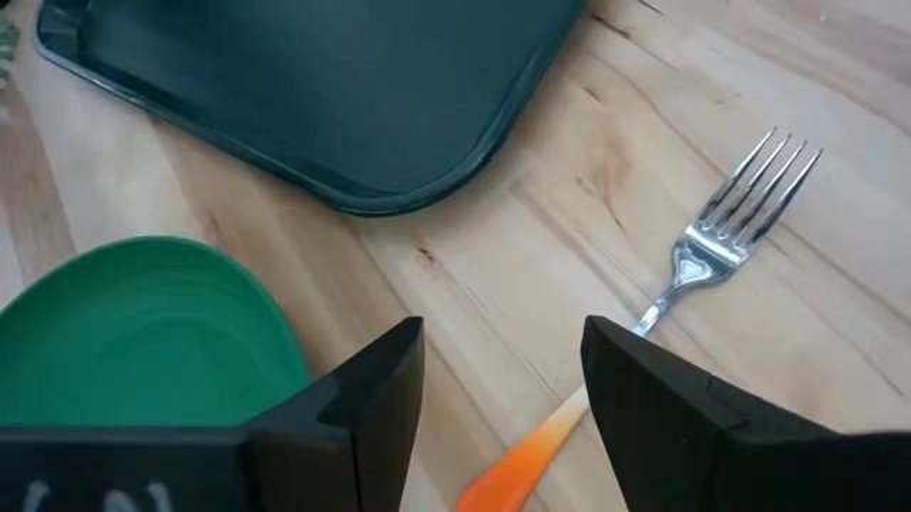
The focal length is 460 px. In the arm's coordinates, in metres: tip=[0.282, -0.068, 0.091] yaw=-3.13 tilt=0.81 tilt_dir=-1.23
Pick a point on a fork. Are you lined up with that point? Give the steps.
Fork: pixel (719, 221)
Where the gripper would land if it went straight down: (559, 387)
Error right in the picture ≈ 0.077 m
Error up in the picture ≈ 0.070 m
Picture right, in the arm's axes = (cos(yaw), sin(yaw)) = (cos(-3.13), sin(-3.13)) = (-1.000, -0.012)
Picture up, in the arm's axes = (-sin(yaw), cos(yaw)) = (0.012, -1.000)
Move = error right × picture right + error up × picture up = 0.077 × (-1.000, -0.012) + 0.070 × (0.012, -1.000) = (-0.076, -0.071) m
Goal = tip + move = (0.282, -0.068) + (-0.076, -0.071) = (0.206, -0.139) m
Distance to move = √((-0.076)² + (-0.071)²) = 0.104 m
Lined up (within 0.02 m)? 0.104 ≥ 0.02, so no
